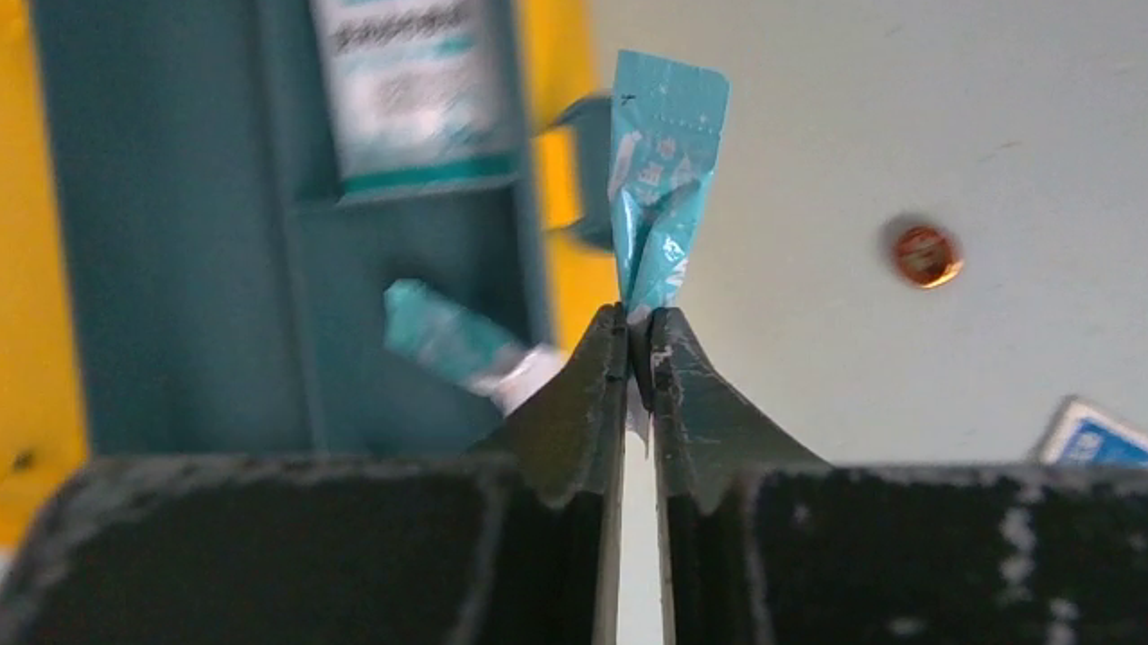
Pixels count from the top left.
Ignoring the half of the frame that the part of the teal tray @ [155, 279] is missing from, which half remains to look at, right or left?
left
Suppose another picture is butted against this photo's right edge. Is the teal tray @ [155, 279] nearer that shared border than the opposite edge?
no
